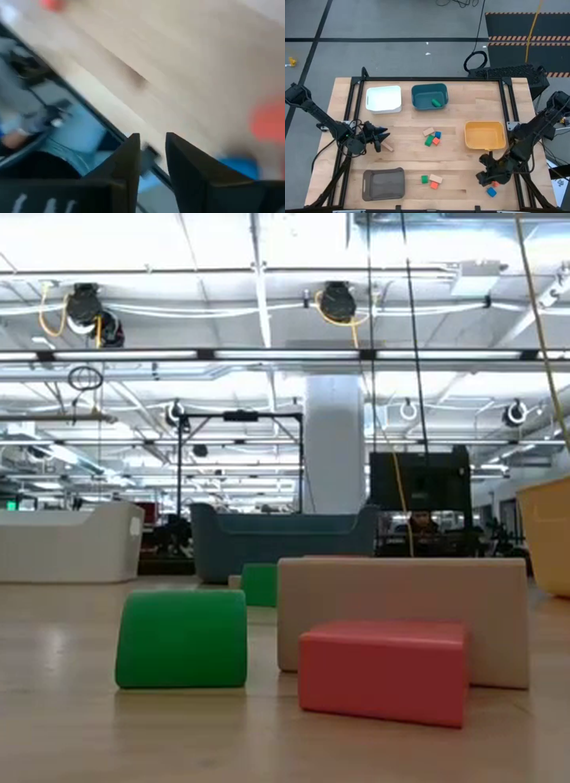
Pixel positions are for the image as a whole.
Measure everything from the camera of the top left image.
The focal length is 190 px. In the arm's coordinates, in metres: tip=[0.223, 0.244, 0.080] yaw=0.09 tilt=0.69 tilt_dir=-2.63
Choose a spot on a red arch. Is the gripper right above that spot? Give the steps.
Red arch: at (284, 127)
Going straight down, the gripper lands at: (205, 83)
Gap right in the image ≈ 0.064 m
Gap up in the image ≈ -0.016 m
Image right, in the arm's axes = (cos(yaw), sin(yaw)) = (cos(0.09), sin(0.09)) = (0.996, 0.090)
Image up, in the arm's axes = (-sin(yaw), cos(yaw)) = (-0.090, 0.996)
Move = gap right · image right + gap up · image up = 0.064 · (0.996, 0.090) + (-0.016) · (-0.090, 0.996) = (0.065, -0.010) m
Target = tip + move = (0.223, 0.244) + (0.065, -0.010) = (0.288, 0.234) m
Distance to move = √(0.065² + (-0.010)²) = 0.066 m
Lined up (within 0.02 m)? 0.066 ≥ 0.02, so no
